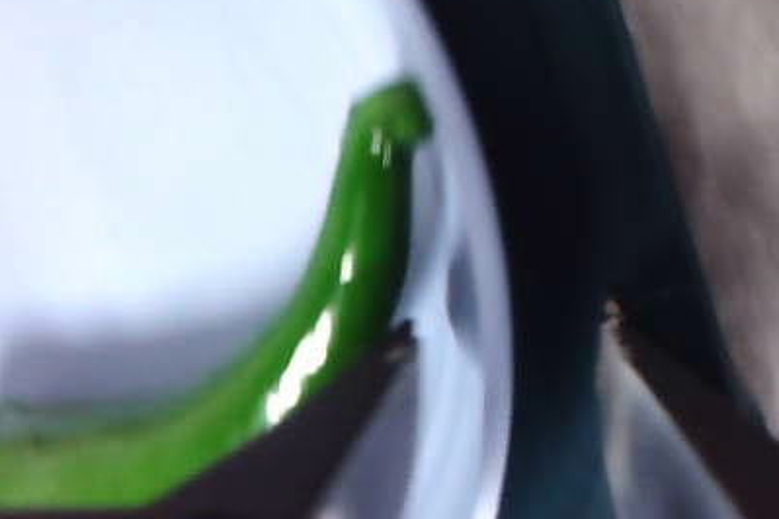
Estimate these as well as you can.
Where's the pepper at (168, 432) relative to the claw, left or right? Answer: left
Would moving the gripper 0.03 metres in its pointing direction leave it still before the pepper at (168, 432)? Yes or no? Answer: no
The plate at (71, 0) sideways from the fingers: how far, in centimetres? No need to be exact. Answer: 9 centimetres to the left
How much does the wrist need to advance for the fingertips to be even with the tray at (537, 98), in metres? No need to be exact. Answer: 0.03 metres
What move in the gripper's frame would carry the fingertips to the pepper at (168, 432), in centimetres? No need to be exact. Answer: 6 centimetres to the left, then 2 centimetres down, then 2 centimetres forward
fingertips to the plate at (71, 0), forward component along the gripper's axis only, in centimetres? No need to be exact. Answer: 7 centimetres
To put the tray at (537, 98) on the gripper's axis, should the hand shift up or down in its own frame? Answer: up
